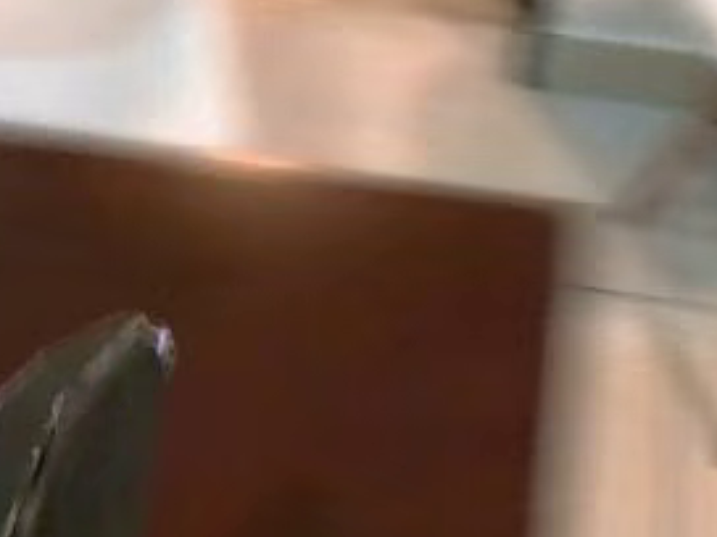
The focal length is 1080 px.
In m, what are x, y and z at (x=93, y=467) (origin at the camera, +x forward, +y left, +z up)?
(0.090, 0.021, -0.016)

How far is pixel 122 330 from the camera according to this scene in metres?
0.102

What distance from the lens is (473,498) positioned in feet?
0.702

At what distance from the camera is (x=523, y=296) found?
25.5cm

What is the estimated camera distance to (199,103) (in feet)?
2.633

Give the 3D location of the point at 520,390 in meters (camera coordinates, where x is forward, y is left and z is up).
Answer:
(0.234, -0.035, -0.027)

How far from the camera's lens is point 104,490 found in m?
0.092

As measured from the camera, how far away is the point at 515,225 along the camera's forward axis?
272 millimetres

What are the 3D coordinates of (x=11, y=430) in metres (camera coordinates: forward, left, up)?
(0.083, 0.026, -0.012)

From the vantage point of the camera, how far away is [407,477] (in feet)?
0.707

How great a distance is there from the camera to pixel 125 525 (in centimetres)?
9.8

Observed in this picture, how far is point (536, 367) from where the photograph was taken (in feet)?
0.786
